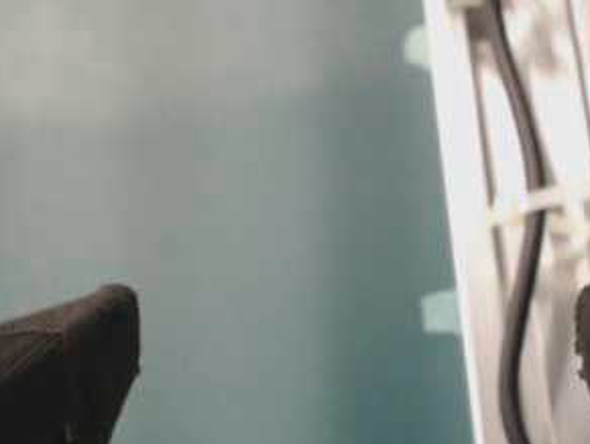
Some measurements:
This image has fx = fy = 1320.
In camera coordinates, the point at column 525, row 121 has a depth of 37.5 centimetres.
In camera coordinates, the point at column 212, row 428 has a depth of 36.1 centimetres.
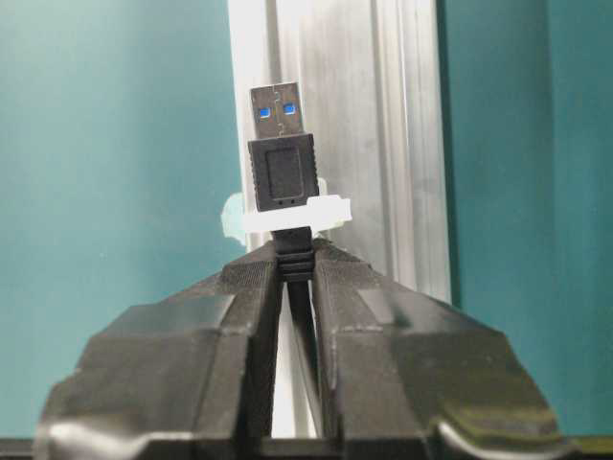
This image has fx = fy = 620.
In camera coordinates, the silver rail near column 383, row 145 has a depth of 20.1 centimetres.
In camera coordinates, the point at column 184, row 265 has a depth of 20.8 centimetres.
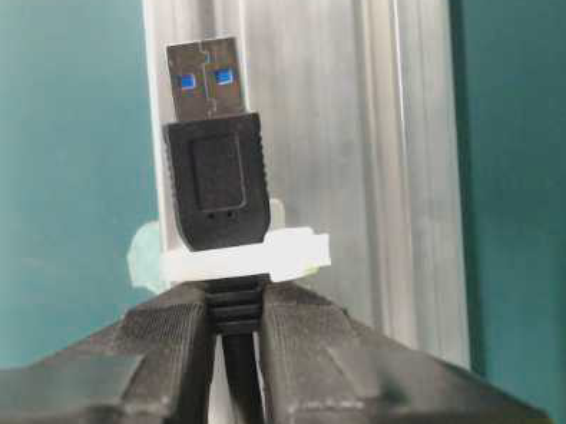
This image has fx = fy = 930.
In camera coordinates, the point at column 502, row 152 has a depth of 21.0 centimetres.
In camera coordinates, the point at column 228, row 202 has a depth of 14.9 centimetres.
